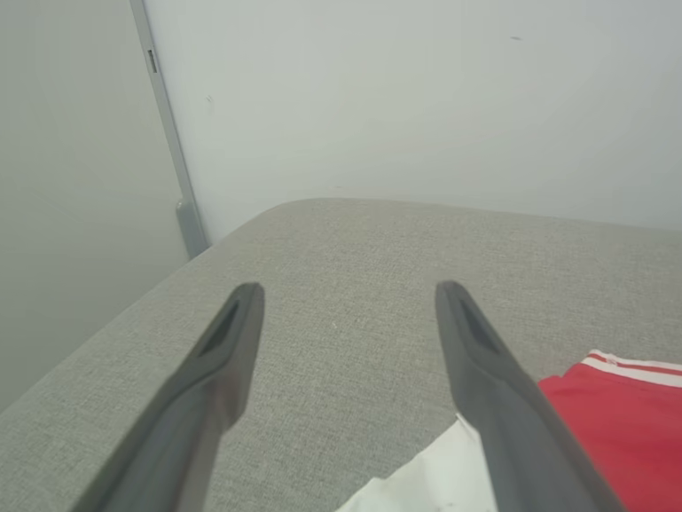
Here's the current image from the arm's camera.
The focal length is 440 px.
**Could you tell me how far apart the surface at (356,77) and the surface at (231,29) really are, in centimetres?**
22.7 cm

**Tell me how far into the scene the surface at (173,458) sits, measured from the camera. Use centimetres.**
6.4 cm

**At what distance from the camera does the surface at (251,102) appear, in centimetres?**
77.4 cm

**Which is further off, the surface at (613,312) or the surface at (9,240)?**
The surface at (9,240)

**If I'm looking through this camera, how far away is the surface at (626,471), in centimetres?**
18.9 cm

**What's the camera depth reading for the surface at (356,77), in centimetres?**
67.5 cm

